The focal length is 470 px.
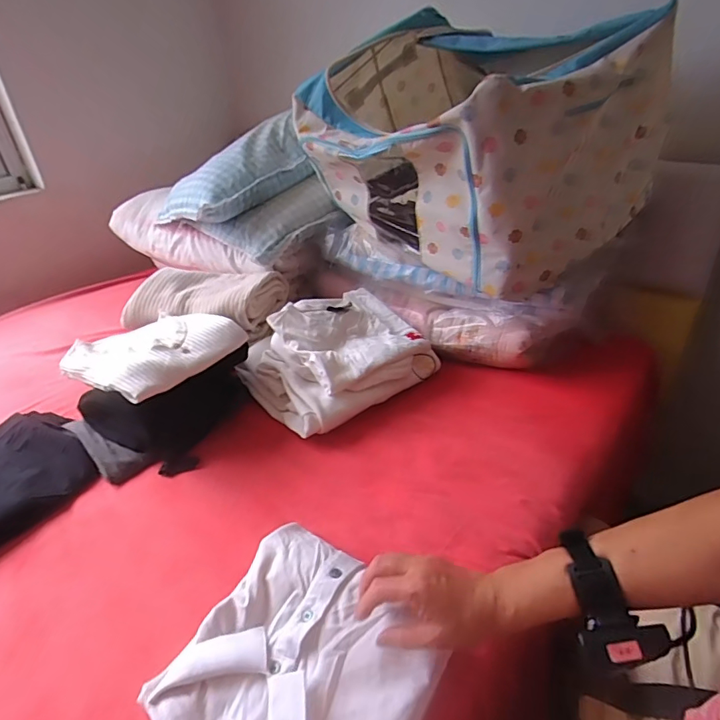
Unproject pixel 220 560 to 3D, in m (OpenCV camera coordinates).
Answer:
(-0.182, 0.260, 0.616)

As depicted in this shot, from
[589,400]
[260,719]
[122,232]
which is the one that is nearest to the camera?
[260,719]

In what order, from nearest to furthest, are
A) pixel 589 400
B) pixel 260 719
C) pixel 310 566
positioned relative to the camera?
pixel 260 719 → pixel 310 566 → pixel 589 400

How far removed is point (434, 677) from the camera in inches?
18.18

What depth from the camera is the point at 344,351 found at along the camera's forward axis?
839 millimetres

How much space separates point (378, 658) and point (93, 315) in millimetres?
1088

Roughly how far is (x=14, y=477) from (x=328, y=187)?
2.500ft

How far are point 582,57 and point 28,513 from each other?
105.9cm

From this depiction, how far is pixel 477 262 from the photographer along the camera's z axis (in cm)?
77.3

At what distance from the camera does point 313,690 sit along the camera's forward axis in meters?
0.46

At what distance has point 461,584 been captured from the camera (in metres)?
0.44

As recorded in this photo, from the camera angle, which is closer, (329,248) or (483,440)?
(483,440)

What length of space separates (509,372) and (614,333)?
23.4 cm

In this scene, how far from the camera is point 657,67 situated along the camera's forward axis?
2.613 ft

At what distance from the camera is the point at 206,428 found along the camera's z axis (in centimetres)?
79.0

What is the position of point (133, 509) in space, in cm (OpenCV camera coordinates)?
(-32.8, 21.5, 68.2)

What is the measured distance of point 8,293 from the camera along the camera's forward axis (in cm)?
138.2

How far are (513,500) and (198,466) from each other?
47.4 centimetres

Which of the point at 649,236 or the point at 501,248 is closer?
the point at 501,248

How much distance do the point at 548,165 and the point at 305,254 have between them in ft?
1.82

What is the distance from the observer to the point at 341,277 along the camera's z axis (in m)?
1.07

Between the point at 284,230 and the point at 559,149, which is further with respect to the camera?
the point at 284,230

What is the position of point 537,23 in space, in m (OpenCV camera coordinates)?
(0.373, -0.710, 0.966)
